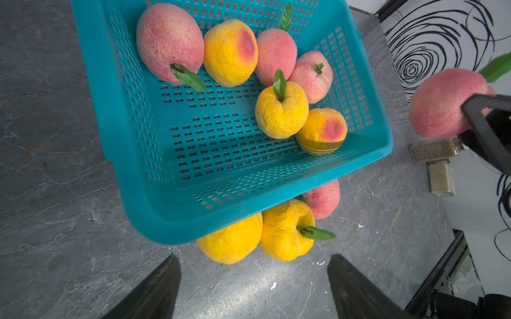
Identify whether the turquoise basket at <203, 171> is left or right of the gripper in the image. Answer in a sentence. Pretty sure it's left.
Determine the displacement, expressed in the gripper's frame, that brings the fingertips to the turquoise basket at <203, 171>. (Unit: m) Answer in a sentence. Shift 0.067 m left, 0.030 m down and 0.145 m forward.
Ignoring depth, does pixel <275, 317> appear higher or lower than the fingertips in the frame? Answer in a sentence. In the frame, pixel <275, 317> appears lower than the fingertips.
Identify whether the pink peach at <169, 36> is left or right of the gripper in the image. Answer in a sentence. Pretty sure it's left.
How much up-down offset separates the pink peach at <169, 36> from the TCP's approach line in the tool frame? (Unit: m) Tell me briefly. 0.112 m up.
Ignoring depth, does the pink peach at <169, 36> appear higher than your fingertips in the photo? Yes.
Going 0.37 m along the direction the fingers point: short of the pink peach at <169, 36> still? no
